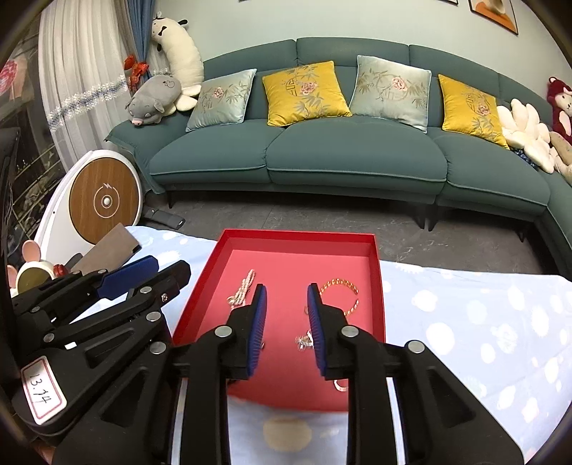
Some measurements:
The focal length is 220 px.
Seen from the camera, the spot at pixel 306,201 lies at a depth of 1.145 m.
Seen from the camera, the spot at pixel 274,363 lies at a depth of 0.233 m.
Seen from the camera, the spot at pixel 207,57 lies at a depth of 1.223 m.
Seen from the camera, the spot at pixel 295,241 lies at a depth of 0.346 m.
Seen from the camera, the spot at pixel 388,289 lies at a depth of 0.288 m.
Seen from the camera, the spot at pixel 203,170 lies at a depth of 0.910 m.
